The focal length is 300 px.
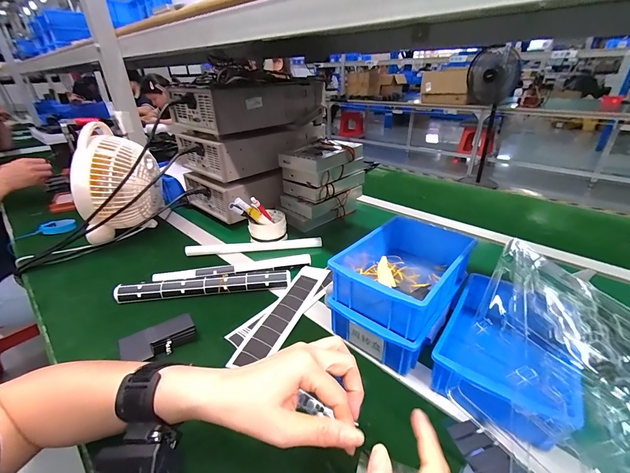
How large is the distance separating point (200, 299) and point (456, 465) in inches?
16.96

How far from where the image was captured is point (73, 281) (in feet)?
1.889

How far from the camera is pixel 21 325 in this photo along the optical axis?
95.0 centimetres

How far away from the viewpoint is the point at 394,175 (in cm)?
108.3

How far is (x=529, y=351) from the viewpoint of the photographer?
0.320 metres

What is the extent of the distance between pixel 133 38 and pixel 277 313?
0.636 metres

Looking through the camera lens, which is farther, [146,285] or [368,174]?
[368,174]

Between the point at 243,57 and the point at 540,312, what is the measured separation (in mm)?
820

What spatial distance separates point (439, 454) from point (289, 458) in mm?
164

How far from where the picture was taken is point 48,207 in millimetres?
871

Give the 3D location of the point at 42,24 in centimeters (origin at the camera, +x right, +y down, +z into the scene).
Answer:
(-135.3, -104.8, 147.6)

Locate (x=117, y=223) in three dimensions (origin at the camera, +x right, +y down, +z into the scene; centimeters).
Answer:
(-45.1, -2.9, 68.0)

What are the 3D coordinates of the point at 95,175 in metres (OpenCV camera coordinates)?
(-0.466, -0.129, 0.633)

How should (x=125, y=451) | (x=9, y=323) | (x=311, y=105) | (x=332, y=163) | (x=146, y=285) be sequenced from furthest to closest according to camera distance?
(x=9, y=323)
(x=311, y=105)
(x=332, y=163)
(x=146, y=285)
(x=125, y=451)

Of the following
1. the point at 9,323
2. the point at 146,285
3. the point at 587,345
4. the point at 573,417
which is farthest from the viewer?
the point at 9,323

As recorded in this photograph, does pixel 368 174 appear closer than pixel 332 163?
No

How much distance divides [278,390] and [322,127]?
78.3cm

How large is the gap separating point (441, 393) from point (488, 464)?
0.245 ft

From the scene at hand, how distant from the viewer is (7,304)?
88.7cm

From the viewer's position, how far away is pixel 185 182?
0.846 meters

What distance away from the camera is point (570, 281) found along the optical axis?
43.1cm

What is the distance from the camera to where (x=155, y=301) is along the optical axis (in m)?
0.522

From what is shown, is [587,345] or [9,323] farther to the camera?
[9,323]
